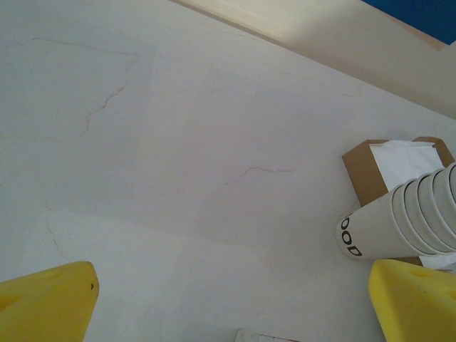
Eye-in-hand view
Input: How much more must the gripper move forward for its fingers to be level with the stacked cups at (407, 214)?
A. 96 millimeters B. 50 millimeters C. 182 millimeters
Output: C.
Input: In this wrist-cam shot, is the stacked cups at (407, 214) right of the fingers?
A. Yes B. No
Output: A.
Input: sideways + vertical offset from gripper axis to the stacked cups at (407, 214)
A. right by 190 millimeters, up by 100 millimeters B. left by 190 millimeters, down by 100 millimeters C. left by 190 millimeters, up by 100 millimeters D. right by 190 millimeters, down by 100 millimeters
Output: D.
